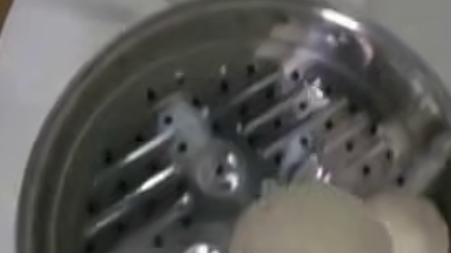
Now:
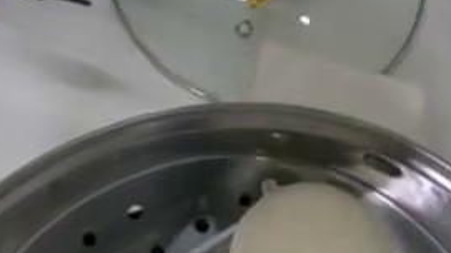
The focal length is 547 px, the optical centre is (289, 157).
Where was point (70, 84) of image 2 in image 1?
[100, 13]
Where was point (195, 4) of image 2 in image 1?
out of view
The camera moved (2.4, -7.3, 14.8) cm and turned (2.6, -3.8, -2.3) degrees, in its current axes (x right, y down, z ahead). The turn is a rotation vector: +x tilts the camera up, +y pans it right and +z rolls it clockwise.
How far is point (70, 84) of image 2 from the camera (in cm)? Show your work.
Match in image 1: (100, 13)
Lens distortion: small
With the camera's turn undone = (100, 13) rotated by (-2.6, 3.8, 2.3) degrees = (147, 35)
Parallax in x = 147 − 70 = 77 px
Pixels from centre = 147 − 289 = -142 px
Depth = (focal length × move right − pixels from centre × move ahead) ÷ parallax = (547 × 2.4 − (-142) × 14.8) ÷ 77 = (1312.8 − (-2101.6)) ÷ 77 = 3414.4 ÷ 77 = 44.3 cm
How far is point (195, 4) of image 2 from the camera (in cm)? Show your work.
Match in image 1: out of view, so can't triangulate
Estimated depth ≈ 46.8 cm
